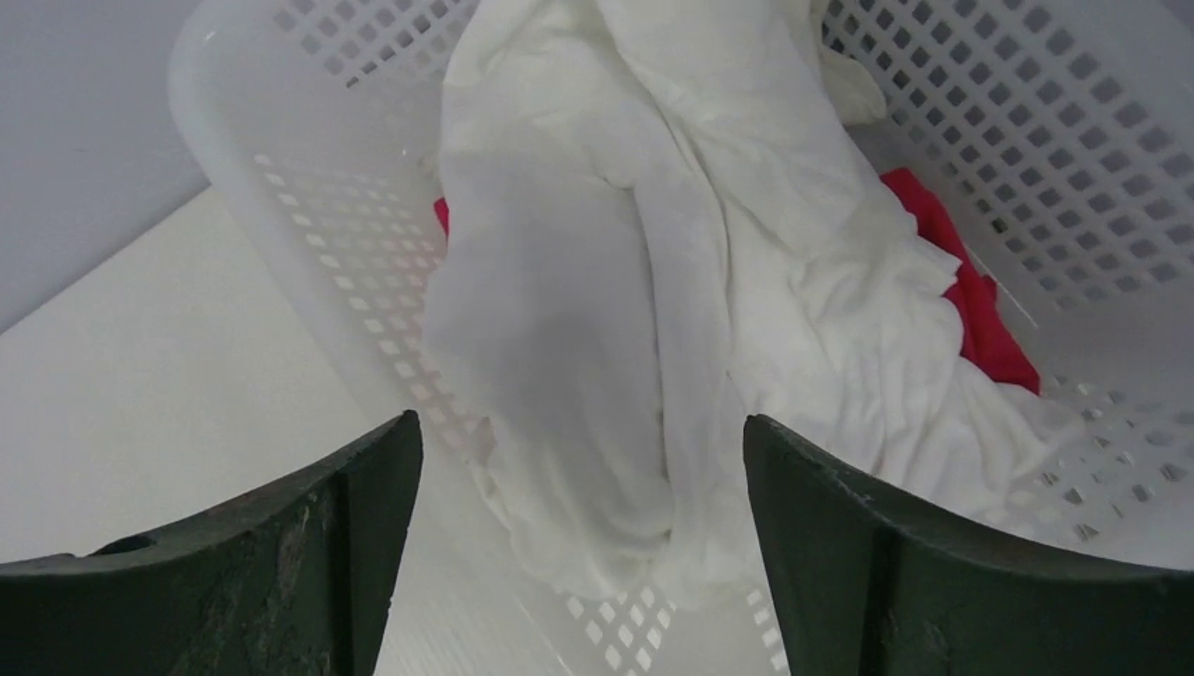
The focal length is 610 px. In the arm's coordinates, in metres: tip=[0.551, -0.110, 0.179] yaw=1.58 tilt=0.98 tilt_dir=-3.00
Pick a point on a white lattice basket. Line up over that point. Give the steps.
White lattice basket: pixel (1038, 90)
Spot straight below the gripper: (623, 419)
Offset right in the image ≈ 0.145 m
Offset up in the image ≈ 0.114 m
Image right, in the arm's axes = (cos(yaw), sin(yaw)) = (cos(1.58), sin(1.58)) = (-0.009, 1.000)
Image up, in the arm's axes = (-sin(yaw), cos(yaw)) = (-1.000, -0.009)
Move = offset right × image right + offset up × image up = 0.145 × (-0.009, 1.000) + 0.114 × (-1.000, -0.009) = (-0.115, 0.144) m
New position = tip + move = (0.551, -0.110) + (-0.115, 0.144) = (0.436, 0.034) m
Length of the move = √((-0.115)² + 0.144²) = 0.184 m
Lined up before moving (within 0.02 m)? 0.184 ≥ 0.02, so no
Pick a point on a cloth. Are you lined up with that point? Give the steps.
Cloth: pixel (735, 231)
Spot straight below the gripper: (623, 419)
Offset right in the image ≈ 0.042 m
Offset up in the image ≈ 0.070 m
Image right, in the arm's axes = (cos(yaw), sin(yaw)) = (cos(1.58), sin(1.58)) = (-0.009, 1.000)
Image up, in the arm's axes = (-sin(yaw), cos(yaw)) = (-1.000, -0.009)
Move = offset right × image right + offset up × image up = 0.042 × (-0.009, 1.000) + 0.070 × (-1.000, -0.009) = (-0.070, 0.041) m
New position = tip + move = (0.551, -0.110) + (-0.070, 0.041) = (0.481, -0.069) m
Length of the move = √((-0.070)² + 0.041²) = 0.081 m
Lined up (within 0.02 m)? 0.081 ≥ 0.02, so no
